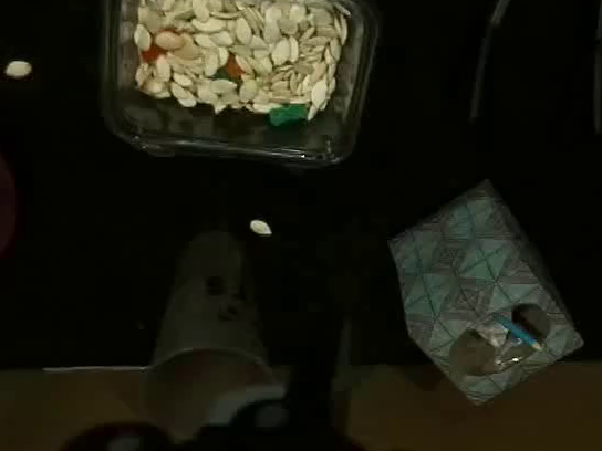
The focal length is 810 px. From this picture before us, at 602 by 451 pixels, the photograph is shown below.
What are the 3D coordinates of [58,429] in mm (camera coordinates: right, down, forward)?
(-213, 182, 752)

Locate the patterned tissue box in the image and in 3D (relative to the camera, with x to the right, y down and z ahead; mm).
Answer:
[471, 276], at (140, 42, 652)

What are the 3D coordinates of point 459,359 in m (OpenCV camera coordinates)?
(0.137, 0.116, 0.685)

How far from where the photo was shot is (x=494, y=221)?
2.244 feet

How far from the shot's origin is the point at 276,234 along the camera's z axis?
0.74 metres

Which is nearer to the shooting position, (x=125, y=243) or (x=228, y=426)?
(x=228, y=426)

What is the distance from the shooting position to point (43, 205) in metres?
0.71

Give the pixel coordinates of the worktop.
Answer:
(84, 240)

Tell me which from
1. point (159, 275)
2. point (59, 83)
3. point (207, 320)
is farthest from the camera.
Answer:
point (159, 275)

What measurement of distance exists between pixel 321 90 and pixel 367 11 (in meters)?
0.08

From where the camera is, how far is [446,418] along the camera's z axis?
77.8cm

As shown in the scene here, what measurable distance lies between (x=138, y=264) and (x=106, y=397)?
137 mm

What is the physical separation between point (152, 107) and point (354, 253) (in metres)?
0.23

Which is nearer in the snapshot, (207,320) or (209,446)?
(209,446)

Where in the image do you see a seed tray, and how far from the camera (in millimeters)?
(201, 137), 633 millimeters

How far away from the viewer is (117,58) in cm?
58.6

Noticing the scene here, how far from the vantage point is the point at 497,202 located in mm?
706

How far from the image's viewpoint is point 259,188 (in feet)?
2.34

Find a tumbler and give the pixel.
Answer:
[207,311]

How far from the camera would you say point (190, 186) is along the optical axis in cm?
70.9

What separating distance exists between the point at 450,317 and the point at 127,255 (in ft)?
0.96
